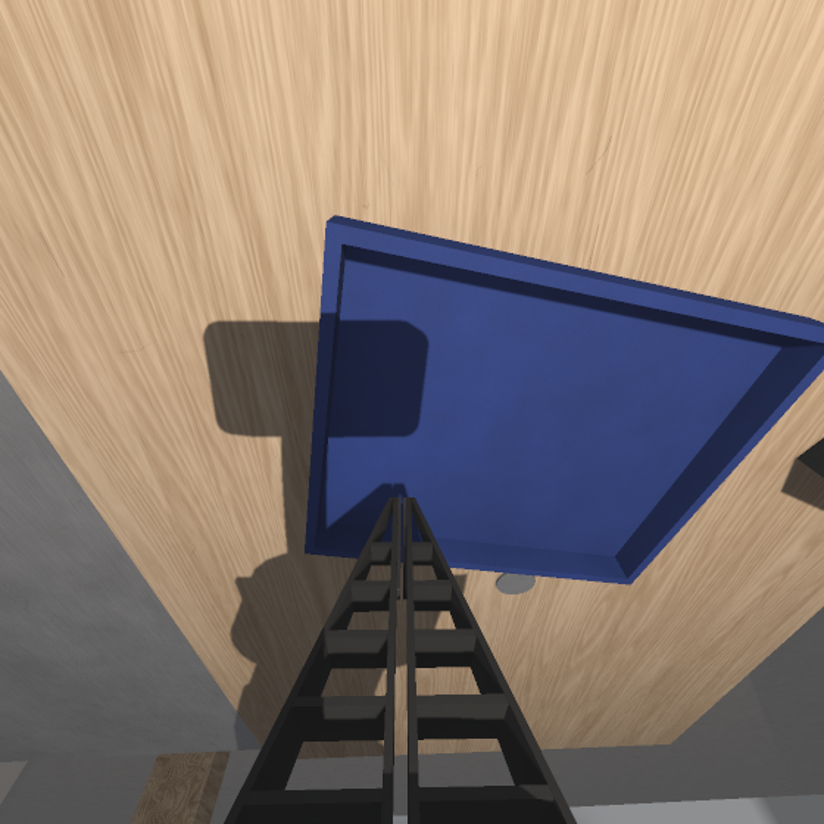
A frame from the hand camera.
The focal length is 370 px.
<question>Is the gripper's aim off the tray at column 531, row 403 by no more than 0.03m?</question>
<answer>no</answer>
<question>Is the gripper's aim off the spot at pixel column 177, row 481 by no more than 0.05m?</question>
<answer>no</answer>
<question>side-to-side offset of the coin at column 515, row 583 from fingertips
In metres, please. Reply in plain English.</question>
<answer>Seen from the wrist camera, the coin at column 515, row 583 is offset from the fingertips by 0.066m to the right.</answer>
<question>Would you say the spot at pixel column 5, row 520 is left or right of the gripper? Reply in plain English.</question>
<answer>The side of the gripper that the spot at pixel column 5, row 520 is on is the left.</answer>
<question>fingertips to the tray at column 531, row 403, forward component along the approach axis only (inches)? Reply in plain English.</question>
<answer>Measured along the approach axis, the fingertips are short of the tray at column 531, row 403 by 0.9in.</answer>
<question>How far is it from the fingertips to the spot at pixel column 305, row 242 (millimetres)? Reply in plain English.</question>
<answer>Measured from the fingertips, the spot at pixel column 305, row 242 is 98mm away.</answer>
